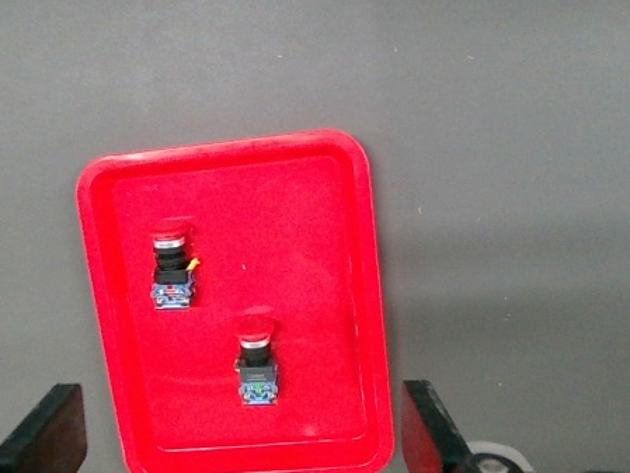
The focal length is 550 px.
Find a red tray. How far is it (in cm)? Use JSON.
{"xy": [277, 209], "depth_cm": 50.8}
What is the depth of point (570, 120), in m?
0.478
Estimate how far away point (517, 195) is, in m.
0.492
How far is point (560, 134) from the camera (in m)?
0.480
